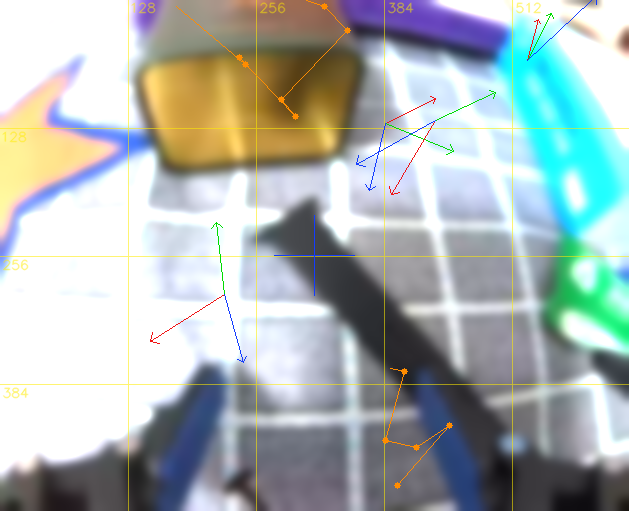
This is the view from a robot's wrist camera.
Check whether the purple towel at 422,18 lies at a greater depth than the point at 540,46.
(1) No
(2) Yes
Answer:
2
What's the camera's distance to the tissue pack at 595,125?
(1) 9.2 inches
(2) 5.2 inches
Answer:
2
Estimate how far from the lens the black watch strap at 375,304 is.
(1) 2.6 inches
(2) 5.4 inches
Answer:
2
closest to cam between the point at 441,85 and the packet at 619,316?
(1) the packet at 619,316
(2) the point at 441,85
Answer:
1
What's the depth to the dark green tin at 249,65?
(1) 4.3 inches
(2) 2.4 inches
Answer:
1
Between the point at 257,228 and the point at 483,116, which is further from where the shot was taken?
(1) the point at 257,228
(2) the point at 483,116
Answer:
2
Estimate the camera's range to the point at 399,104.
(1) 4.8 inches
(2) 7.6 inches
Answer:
2
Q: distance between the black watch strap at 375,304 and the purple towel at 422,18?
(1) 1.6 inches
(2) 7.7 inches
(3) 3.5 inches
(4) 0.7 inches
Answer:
2
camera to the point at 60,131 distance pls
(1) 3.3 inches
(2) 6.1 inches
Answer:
2
